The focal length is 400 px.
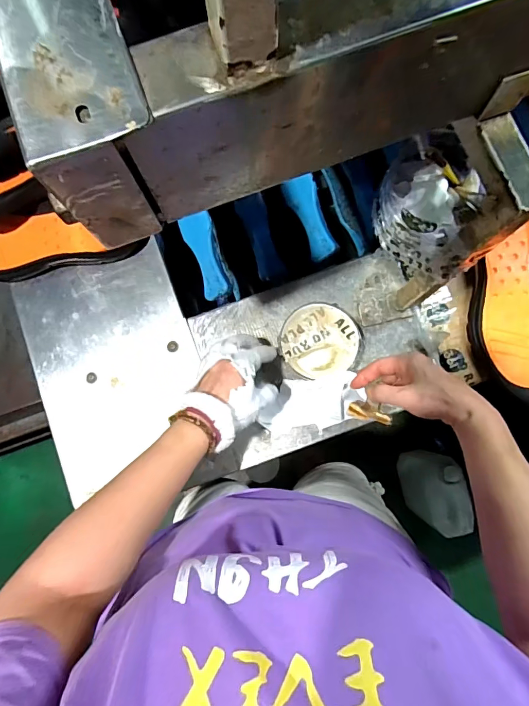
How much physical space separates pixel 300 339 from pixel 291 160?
30.6 centimetres

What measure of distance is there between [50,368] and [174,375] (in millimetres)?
186

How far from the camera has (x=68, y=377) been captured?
600 mm

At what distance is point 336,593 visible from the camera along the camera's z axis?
0.796 feet

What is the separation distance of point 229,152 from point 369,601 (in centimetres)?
27.3

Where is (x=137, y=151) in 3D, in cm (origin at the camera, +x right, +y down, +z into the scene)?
(-6.3, -10.0, 20.0)

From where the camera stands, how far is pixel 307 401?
0.586 m

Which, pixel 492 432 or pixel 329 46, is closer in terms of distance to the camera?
pixel 329 46

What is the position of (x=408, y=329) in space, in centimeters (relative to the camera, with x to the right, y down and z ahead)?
(21.6, -3.6, 60.1)

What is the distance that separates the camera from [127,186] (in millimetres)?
217

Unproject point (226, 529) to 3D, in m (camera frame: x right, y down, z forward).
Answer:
(-0.035, 0.164, 0.374)

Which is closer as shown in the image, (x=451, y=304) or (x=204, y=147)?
(x=204, y=147)

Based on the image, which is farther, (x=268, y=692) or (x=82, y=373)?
(x=82, y=373)

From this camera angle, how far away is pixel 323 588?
24.6cm

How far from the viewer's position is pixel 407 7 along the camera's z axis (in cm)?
19.4

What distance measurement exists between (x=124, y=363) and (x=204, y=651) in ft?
1.511

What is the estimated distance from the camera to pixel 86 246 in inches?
24.10

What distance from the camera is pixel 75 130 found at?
0.186 meters

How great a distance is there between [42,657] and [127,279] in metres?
0.493

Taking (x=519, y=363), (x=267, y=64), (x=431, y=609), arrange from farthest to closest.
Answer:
(x=519, y=363) > (x=431, y=609) > (x=267, y=64)

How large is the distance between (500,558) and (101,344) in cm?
55.6

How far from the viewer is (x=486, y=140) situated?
0.287 meters

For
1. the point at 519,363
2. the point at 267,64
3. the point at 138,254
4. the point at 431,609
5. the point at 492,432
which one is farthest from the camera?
the point at 138,254
